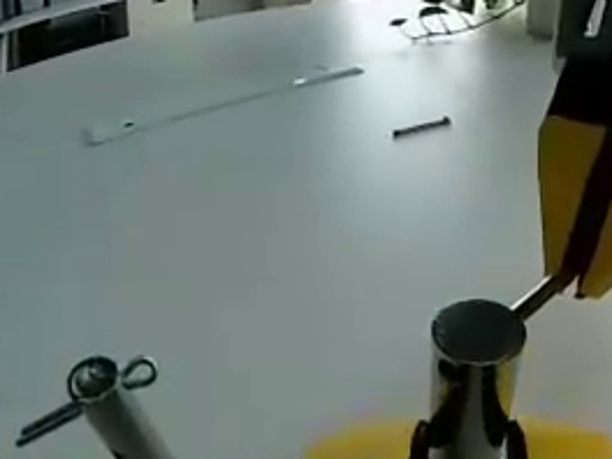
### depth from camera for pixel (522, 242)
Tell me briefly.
The depth of pixel (522, 242) is 0.226 m.

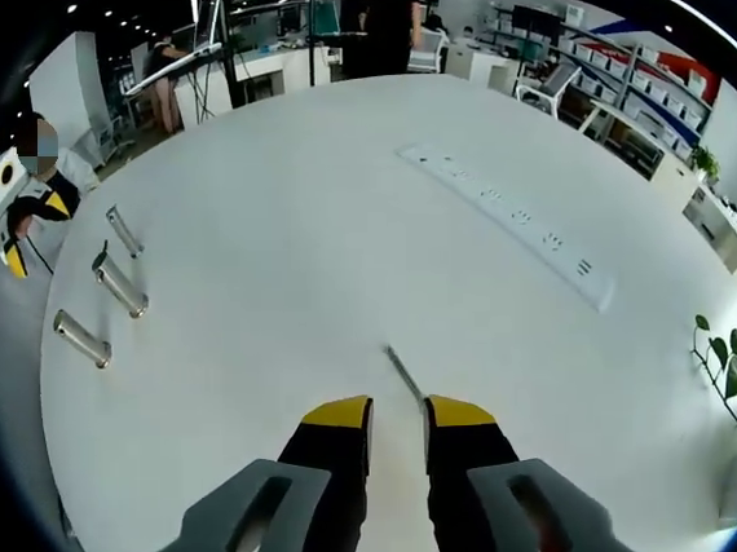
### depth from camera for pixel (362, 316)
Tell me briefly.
The depth of pixel (362, 316) is 0.182 m.

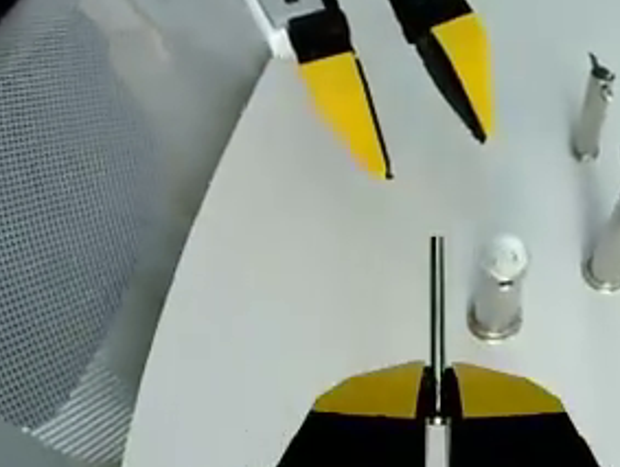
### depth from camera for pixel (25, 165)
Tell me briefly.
The depth of pixel (25, 165) is 0.246 m.

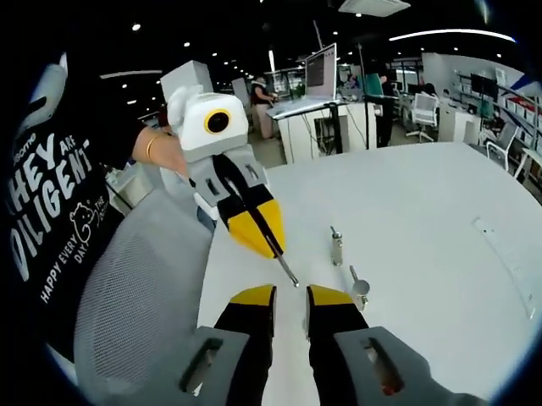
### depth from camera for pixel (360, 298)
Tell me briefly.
The depth of pixel (360, 298) is 0.157 m.

